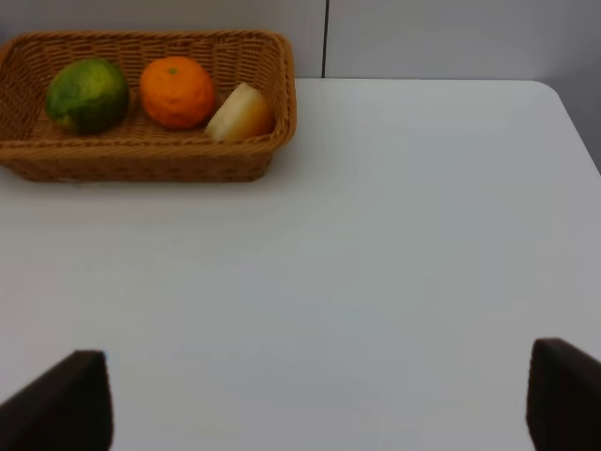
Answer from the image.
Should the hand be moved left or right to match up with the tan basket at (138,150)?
left

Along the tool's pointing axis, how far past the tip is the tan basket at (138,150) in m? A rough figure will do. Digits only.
0.37

